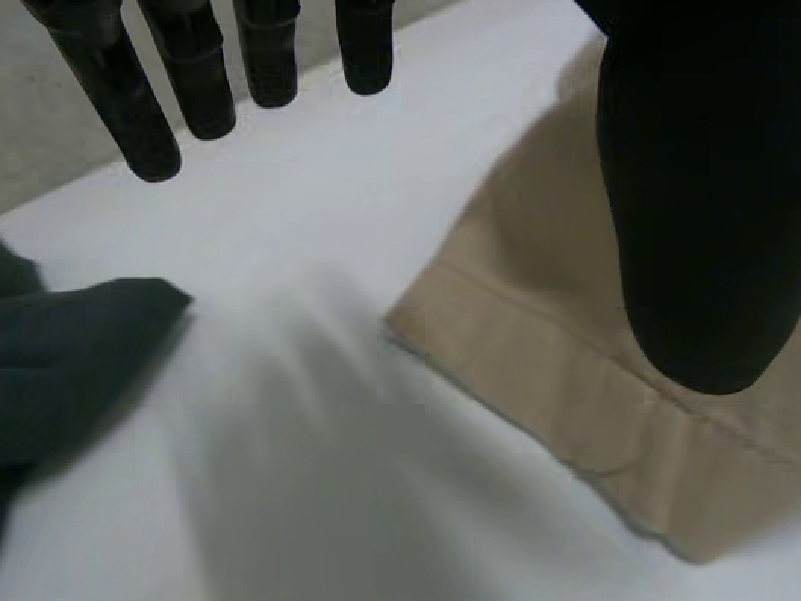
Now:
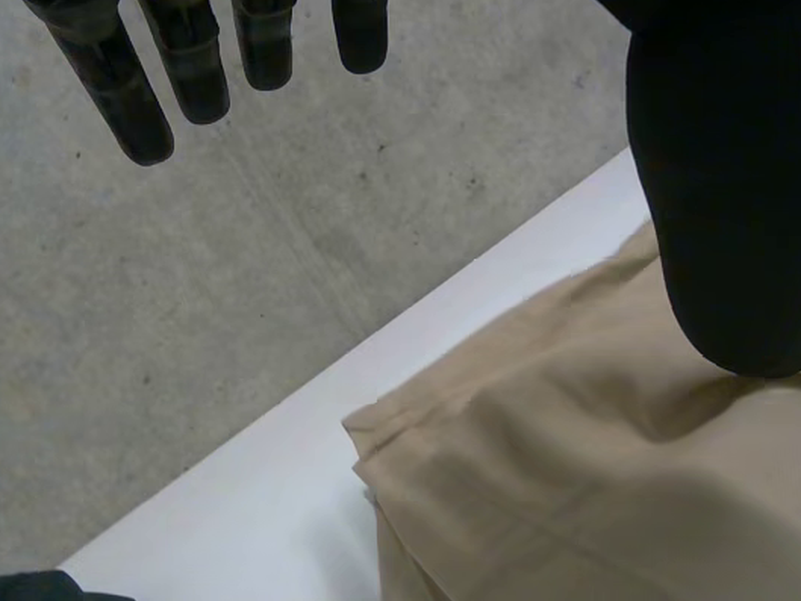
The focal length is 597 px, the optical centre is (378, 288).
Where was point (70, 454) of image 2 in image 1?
out of view
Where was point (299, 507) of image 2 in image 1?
[198, 207]
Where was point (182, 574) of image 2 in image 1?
[81, 249]
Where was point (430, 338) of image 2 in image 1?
[332, 94]
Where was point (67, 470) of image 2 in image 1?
out of view
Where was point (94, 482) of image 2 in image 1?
out of view
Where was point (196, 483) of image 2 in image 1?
[83, 190]
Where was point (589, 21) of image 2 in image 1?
out of view
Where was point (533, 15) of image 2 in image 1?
out of view
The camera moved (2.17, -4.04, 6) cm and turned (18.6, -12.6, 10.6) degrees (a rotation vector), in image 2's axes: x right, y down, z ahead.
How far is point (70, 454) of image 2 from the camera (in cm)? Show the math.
In image 1: out of view, so can't triangulate
Depth by eye ≈ 57.2 cm
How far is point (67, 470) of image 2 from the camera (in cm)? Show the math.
In image 1: out of view, so can't triangulate
Depth by eye ≈ 57.1 cm
